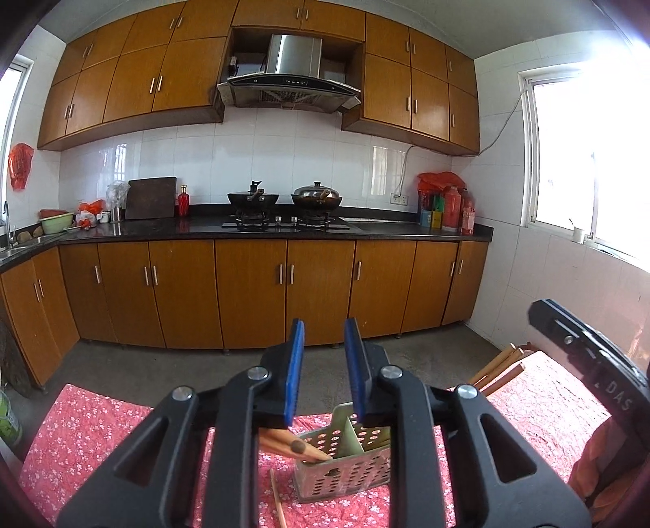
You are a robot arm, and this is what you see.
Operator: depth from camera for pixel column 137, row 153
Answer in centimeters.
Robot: 134.3 centimeters
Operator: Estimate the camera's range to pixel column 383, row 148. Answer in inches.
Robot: 71.8 inches
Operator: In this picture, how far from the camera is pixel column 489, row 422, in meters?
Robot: 0.053 meters
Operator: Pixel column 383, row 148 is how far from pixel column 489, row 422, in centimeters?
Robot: 207.4 centimeters
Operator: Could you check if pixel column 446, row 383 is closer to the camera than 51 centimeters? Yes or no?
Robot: no
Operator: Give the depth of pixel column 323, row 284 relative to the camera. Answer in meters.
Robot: 1.403 meters
